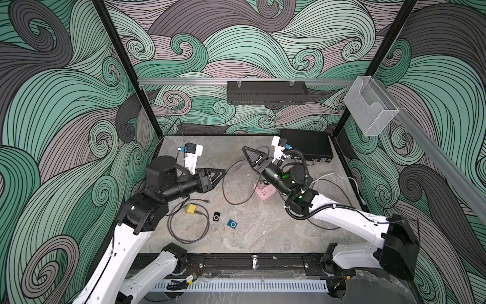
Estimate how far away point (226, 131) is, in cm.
126.4
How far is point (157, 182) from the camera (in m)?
0.419
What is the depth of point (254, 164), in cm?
58.9
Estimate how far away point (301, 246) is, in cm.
79.8
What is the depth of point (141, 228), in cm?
39.3
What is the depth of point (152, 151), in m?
1.192
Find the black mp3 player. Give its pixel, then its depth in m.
(216, 217), 0.873 m
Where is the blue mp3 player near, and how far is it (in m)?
(232, 224), 0.852 m
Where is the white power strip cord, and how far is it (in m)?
(328, 174), 0.968 m
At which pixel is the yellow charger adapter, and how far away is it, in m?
(189, 207), 0.894 m
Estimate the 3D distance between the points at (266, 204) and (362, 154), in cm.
60.7
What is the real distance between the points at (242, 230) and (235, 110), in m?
0.688
